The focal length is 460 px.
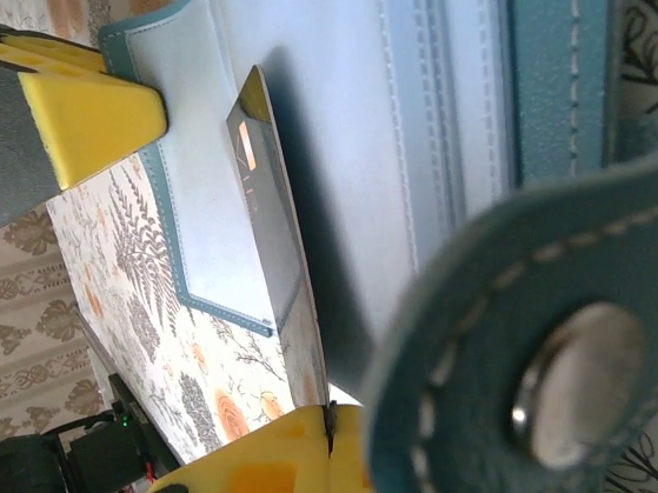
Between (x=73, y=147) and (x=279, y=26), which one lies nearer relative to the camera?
(x=279, y=26)

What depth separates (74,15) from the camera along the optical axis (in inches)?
9.27

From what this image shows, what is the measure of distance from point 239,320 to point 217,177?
2.22 inches

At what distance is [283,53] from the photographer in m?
0.103

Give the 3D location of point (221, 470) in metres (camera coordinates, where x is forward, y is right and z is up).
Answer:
(0.066, -0.016, -0.033)

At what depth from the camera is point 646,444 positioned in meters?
0.067

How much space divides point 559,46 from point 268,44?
6.7 cm

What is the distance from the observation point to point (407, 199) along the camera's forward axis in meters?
0.087

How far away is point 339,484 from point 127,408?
18.65 inches

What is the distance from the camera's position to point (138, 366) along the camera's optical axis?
0.392 metres

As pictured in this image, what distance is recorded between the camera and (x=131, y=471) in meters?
0.423

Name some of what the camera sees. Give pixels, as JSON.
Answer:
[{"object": "dark credit card", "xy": [264, 197]}]

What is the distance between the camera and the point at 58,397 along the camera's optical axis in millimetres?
702

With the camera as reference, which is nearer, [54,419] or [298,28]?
[298,28]

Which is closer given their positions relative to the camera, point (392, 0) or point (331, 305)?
point (392, 0)

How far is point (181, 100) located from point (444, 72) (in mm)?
97

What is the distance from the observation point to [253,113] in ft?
0.335

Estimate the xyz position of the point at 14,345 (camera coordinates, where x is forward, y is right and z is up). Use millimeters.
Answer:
(649, -454, -143)
